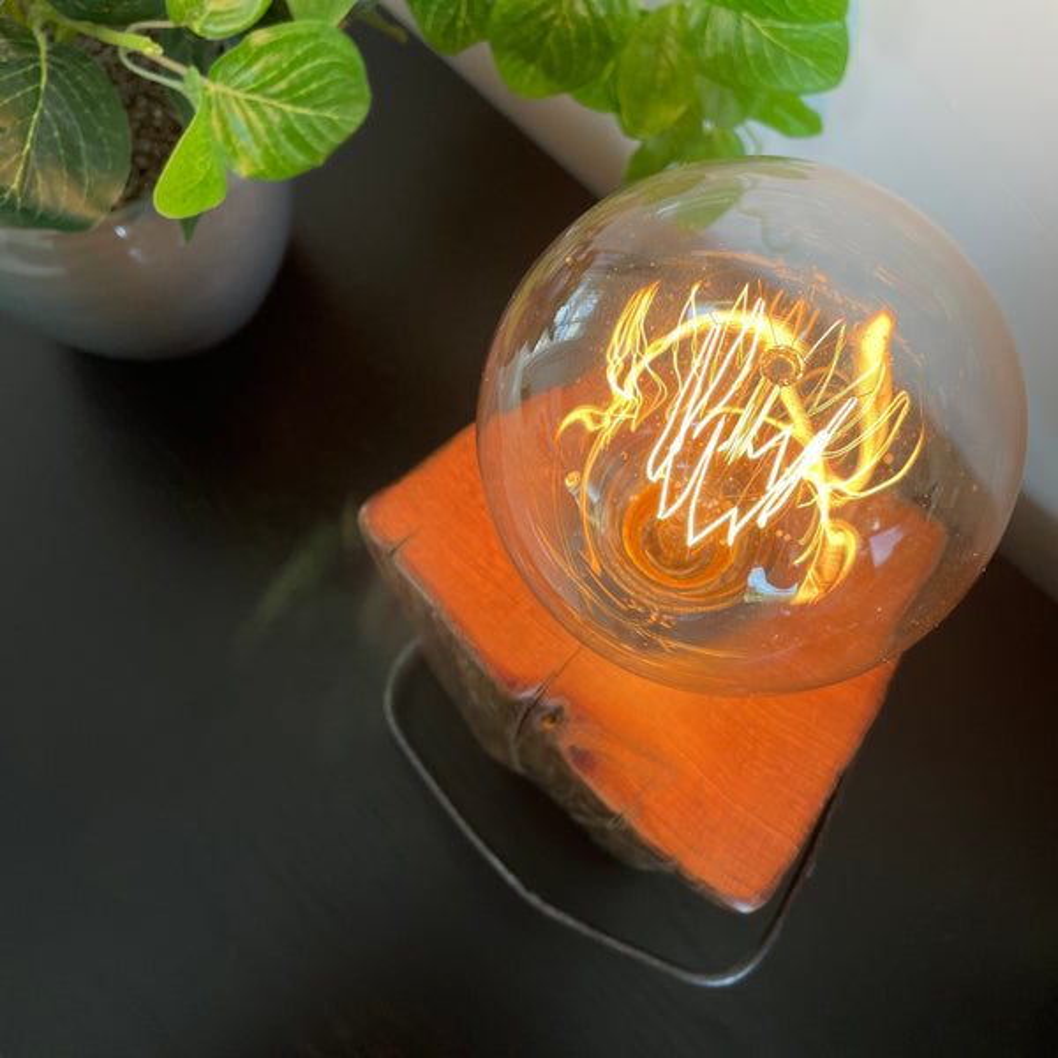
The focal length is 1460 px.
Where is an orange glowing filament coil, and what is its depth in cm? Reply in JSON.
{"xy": [746, 439], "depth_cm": 32.5}
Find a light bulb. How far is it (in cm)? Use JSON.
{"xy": [753, 429], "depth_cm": 32.2}
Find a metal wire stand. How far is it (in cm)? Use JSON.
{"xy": [570, 919], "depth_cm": 40.6}
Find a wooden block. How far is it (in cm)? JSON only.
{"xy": [609, 713], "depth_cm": 34.2}
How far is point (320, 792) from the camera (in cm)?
41.4
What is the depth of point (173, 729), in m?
0.415
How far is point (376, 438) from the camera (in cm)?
44.6
